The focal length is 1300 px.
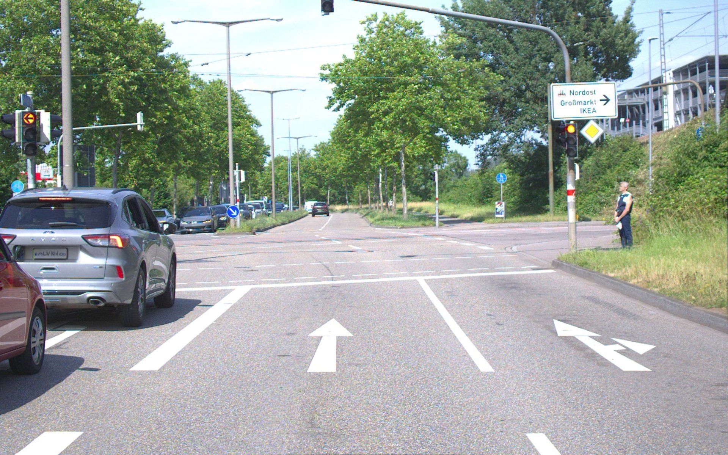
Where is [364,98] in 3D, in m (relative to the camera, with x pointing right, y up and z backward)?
(0.19, 7.51, -78.85)

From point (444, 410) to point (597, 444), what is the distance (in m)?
1.53

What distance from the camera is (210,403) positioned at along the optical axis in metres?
9.63

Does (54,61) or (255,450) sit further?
(54,61)

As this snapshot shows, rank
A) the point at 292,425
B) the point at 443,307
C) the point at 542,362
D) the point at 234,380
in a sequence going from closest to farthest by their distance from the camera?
the point at 292,425 → the point at 234,380 → the point at 542,362 → the point at 443,307

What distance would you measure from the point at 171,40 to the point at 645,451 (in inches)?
2439

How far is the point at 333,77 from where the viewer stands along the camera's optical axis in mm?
77607

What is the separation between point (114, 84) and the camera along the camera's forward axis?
2567 inches

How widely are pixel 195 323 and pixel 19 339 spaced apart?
212 inches

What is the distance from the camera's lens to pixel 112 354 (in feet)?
41.5

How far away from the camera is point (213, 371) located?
11556 millimetres

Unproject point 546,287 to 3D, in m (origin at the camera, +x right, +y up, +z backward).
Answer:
(3.12, -1.08, -21.95)

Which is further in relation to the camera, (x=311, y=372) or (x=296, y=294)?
(x=296, y=294)

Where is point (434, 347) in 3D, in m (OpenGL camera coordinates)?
(0.75, -1.28, -13.35)

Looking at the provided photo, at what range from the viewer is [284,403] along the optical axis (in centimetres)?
980

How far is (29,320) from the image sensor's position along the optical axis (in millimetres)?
10453

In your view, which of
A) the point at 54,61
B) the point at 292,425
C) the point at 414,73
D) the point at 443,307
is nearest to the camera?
the point at 292,425

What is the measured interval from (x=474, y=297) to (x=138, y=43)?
50.0m

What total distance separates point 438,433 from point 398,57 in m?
68.8

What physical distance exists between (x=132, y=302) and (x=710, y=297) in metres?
7.62

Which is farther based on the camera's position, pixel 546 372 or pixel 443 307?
pixel 443 307

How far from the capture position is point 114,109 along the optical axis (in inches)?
2750

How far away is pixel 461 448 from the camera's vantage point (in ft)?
26.4
